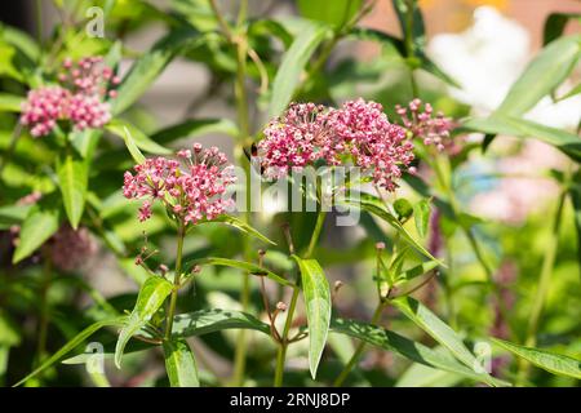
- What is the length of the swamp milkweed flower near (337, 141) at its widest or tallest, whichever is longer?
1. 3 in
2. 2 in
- 1
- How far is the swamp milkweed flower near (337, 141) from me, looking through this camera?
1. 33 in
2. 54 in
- 1
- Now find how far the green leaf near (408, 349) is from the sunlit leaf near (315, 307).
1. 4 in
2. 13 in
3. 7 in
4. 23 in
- 1
